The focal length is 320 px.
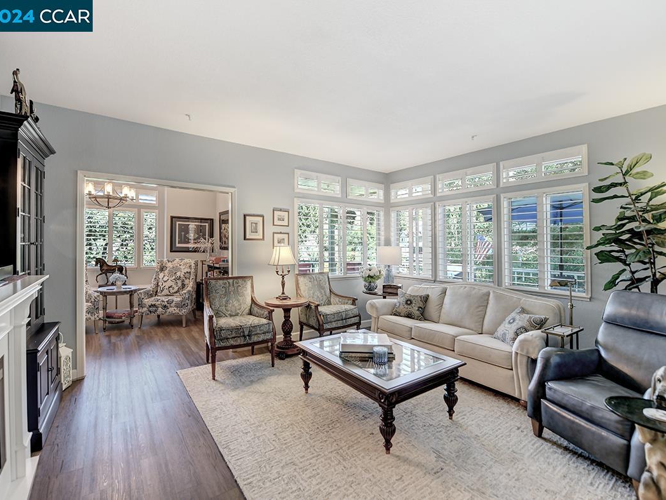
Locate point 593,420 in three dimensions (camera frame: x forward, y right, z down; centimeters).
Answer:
(197, 162, 105)

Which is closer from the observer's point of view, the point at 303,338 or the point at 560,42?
the point at 560,42

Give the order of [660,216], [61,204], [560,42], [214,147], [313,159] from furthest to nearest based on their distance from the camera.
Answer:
[313,159] → [214,147] → [61,204] → [660,216] → [560,42]

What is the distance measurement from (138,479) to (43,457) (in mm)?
778

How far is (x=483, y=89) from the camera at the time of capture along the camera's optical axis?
286 centimetres

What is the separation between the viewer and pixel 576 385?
219cm

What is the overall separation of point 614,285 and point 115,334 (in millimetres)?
6673

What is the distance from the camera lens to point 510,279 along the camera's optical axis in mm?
4253

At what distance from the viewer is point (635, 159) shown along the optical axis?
2.95 metres

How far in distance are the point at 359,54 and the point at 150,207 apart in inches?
257

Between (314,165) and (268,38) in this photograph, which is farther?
(314,165)

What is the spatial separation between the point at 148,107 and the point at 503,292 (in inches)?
173

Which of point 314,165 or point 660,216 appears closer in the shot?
point 660,216

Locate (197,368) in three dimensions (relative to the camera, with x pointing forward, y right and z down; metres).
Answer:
(3.80, -1.57, 1.38)

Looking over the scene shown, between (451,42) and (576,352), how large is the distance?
2.42 meters

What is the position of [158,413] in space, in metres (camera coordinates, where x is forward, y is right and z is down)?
(2.82, -1.50, 1.40)

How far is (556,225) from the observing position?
3.82 m

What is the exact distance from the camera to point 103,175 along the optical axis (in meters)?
3.59

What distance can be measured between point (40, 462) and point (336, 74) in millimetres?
3459

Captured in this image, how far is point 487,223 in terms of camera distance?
14.8ft

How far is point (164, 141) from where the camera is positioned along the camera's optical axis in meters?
3.93

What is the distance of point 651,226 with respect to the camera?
9.19ft

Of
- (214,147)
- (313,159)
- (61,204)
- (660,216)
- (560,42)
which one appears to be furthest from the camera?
(313,159)
